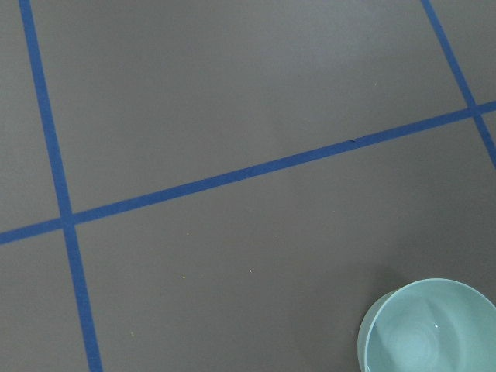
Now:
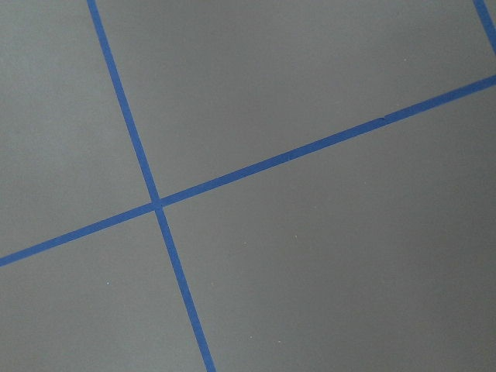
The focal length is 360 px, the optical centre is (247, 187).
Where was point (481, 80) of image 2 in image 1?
[450, 113]
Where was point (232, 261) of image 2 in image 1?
[165, 303]
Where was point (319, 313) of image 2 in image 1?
out of view
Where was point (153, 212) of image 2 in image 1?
[60, 230]
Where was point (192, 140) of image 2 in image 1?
[128, 143]
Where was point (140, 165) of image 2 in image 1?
[52, 168]
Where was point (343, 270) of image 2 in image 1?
[306, 317]
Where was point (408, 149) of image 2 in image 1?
[380, 177]
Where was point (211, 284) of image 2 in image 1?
[131, 334]
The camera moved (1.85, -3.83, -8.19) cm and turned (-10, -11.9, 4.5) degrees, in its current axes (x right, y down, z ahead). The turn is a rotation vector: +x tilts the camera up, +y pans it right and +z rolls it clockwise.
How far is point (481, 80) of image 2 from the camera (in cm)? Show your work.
Match in image 1: (450, 113)
Lens distortion: small
Corrected for the turn = (450, 113) rotated by (10, 11.9, -4.5) degrees = (571, 2)
Parallax in x = 571 - 481 = 90 px
Pixels from centre = 571 - 247 = 324 px
Depth = (focal length * move right - pixels from centre * move ahead) / parallax = (360 * 1.85 - 324 * (-8.19)) / 90 = (666 - (-2653.56)) / 90 = 3319.56 / 90 = 36.9 cm
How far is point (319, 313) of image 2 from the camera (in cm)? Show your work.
Match in image 1: out of view, so can't triangulate
Depth ≈ 39.3 cm
